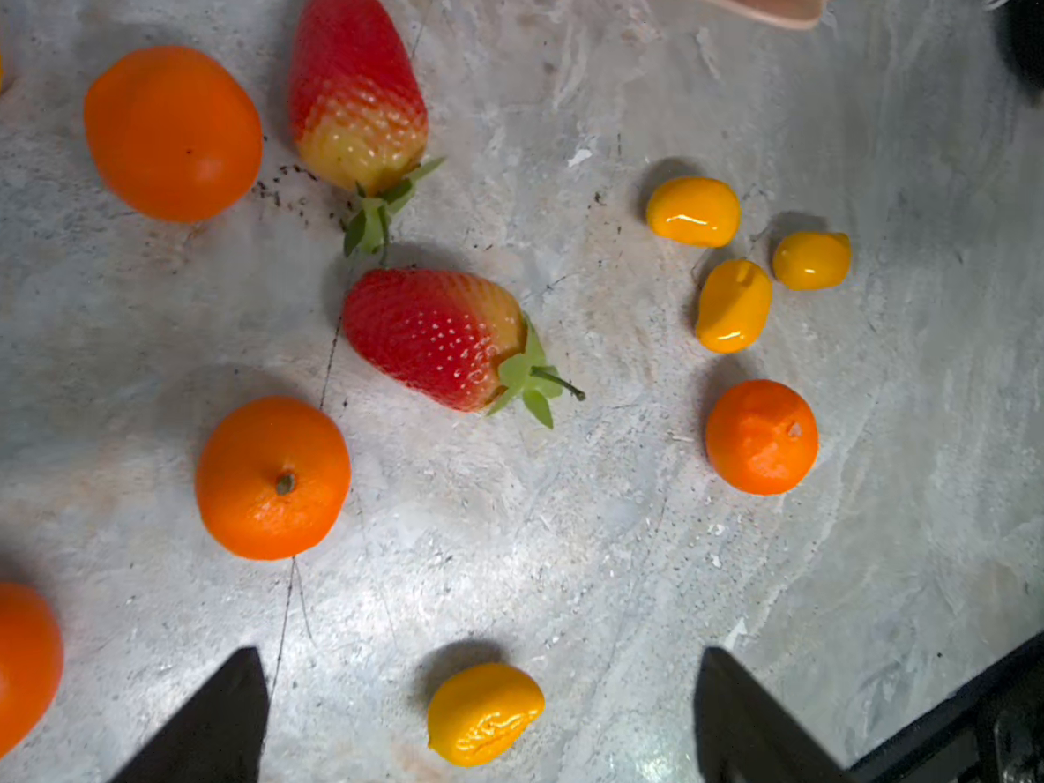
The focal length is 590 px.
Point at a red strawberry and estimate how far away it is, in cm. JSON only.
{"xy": [436, 326], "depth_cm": 17.7}
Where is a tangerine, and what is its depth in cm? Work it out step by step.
Position in the image: (272, 484)
Opposite edges: (196, 477), (349, 477)
Size in the image = 349 − 196 = 153 px
Physical size ≈ 4.0 cm
Distance from the camera = focal length × physical size / size in the image = 590 × 4.0 / 153 = 15.4 cm
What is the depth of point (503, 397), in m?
0.19
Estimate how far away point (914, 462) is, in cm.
30.2
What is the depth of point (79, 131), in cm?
16.6
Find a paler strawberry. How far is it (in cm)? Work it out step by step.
Position in the image: (354, 94)
Opposite edges: (294, 138), (422, 96)
Size in the image = √((422 − 294)² + (138 − 96)²) = 135 px
Physical size ≈ 3.8 cm
Distance from the camera = focal length × physical size / size in the image = 590 × 3.8 / 135 = 16.6 cm
